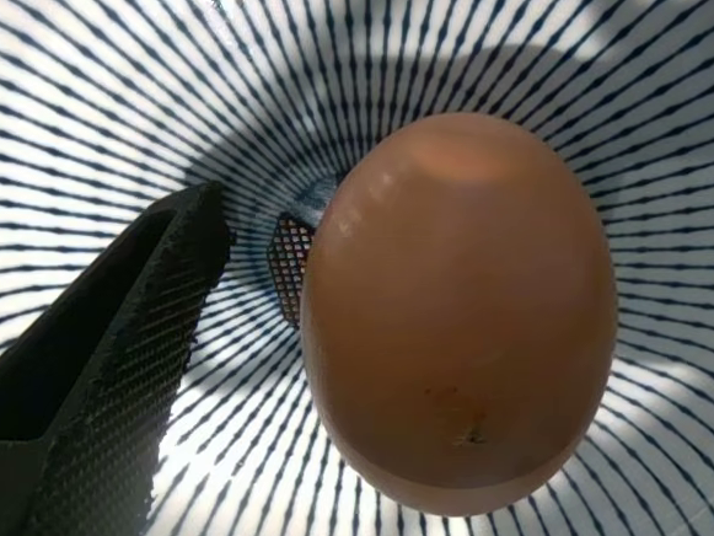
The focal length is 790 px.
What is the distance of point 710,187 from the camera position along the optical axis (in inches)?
4.75

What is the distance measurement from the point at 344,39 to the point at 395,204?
0.110ft

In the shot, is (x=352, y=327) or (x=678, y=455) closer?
(x=352, y=327)

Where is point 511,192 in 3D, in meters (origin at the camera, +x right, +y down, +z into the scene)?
(0.019, -0.009, 0.095)

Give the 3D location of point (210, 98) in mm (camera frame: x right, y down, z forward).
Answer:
(-22, -26, 124)

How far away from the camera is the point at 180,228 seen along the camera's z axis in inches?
4.41

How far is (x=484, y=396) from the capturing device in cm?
9.6

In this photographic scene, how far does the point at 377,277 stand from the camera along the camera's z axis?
0.096 meters

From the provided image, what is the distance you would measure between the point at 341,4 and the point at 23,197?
0.192ft

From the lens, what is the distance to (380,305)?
96mm

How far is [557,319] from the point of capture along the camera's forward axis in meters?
0.096

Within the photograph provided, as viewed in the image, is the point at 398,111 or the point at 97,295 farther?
the point at 398,111

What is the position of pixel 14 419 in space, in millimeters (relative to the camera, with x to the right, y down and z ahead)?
(-34, 15, 84)

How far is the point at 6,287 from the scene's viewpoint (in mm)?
137

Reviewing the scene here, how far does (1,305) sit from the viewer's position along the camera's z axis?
139mm

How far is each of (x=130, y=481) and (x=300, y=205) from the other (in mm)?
55

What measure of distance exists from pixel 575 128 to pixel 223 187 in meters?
0.057

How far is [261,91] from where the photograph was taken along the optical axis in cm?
12.2

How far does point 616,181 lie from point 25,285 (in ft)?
0.324

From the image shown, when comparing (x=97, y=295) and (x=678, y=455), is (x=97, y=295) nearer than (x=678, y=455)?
Yes

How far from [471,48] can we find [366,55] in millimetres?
16
